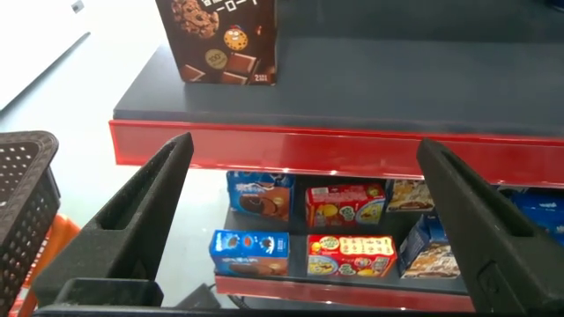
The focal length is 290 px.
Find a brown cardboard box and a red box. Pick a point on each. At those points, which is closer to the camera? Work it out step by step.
Brown cardboard box: pixel (220, 30), depth ~ 22.5 cm
Red box: pixel (345, 255), depth ~ 47.9 cm
Compare the depths: 22.5 < 47.9
Closer to the camera: brown cardboard box
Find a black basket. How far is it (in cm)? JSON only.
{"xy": [30, 195], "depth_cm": 25.9}
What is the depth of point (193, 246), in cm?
110.1
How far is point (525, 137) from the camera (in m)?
0.220
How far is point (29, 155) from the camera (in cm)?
30.7
